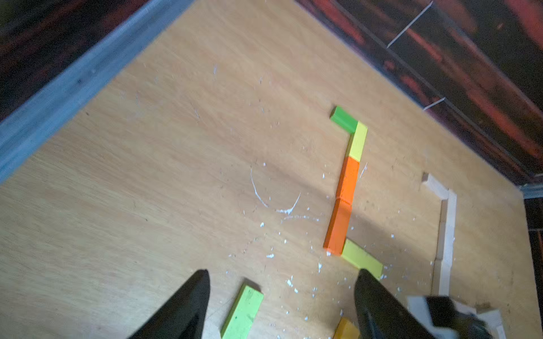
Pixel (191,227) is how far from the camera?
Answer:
260 mm
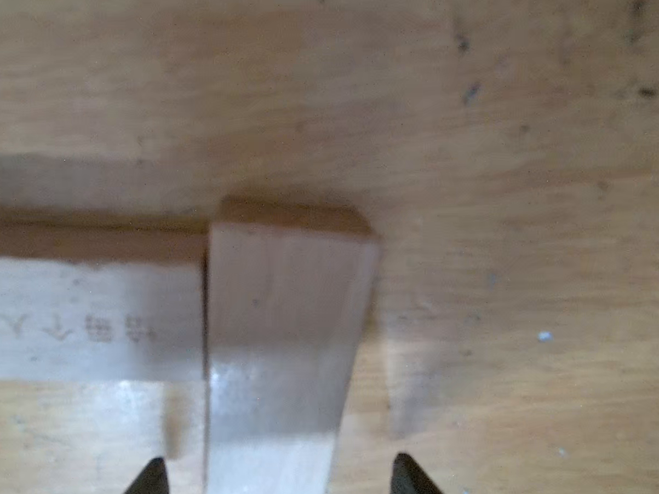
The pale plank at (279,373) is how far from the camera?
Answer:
69 mm
